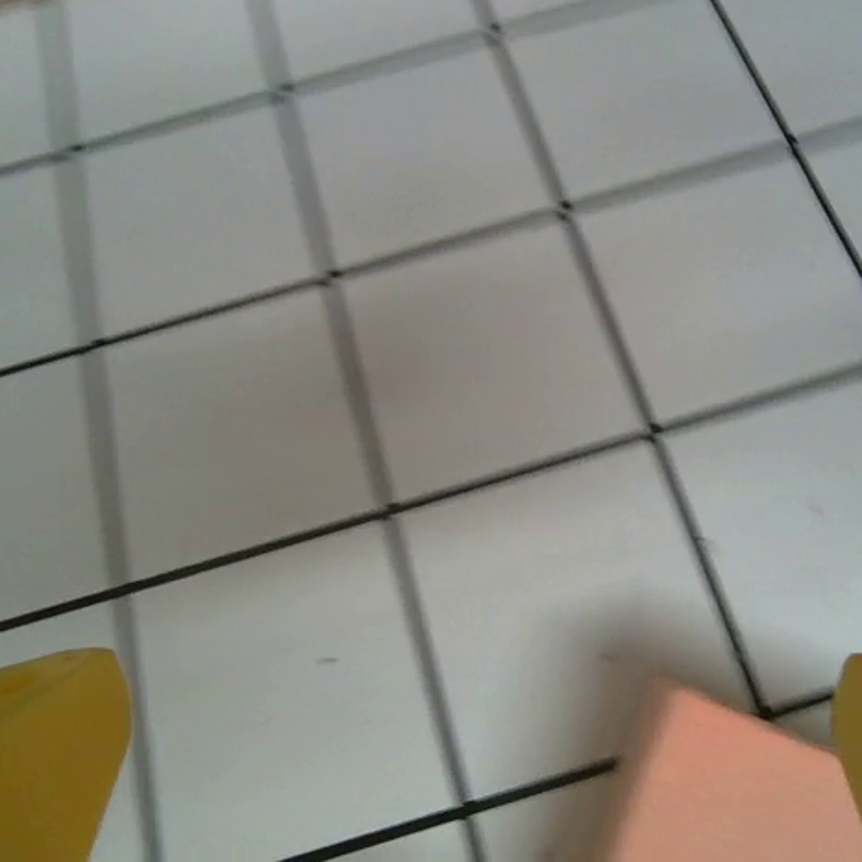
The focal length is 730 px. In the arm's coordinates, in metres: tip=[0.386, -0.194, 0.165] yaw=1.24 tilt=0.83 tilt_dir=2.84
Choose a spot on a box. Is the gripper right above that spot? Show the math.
Box: pixel (729, 788)
Spot straight below the gripper: (494, 696)
Error right in the image ~ 0.072 m
Error up in the image ~ -0.028 m
Image right, in the arm's axes = (cos(yaw), sin(yaw)) = (cos(1.24), sin(1.24)) = (0.325, 0.946)
Image up, in the arm's axes = (-sin(yaw), cos(yaw)) = (-0.946, 0.325)
Move = error right * image right + error up * image up = 0.072 * (0.325, 0.946) + (-0.028) * (-0.946, 0.325) = (0.050, 0.059) m
Target = tip + move = (0.386, -0.194) + (0.050, 0.059) = (0.436, -0.135) m
Distance to move = sqrt(0.050**2 + 0.059**2) = 0.077 m
Lined up (within 0.02 m)? 0.077 >= 0.02, so no
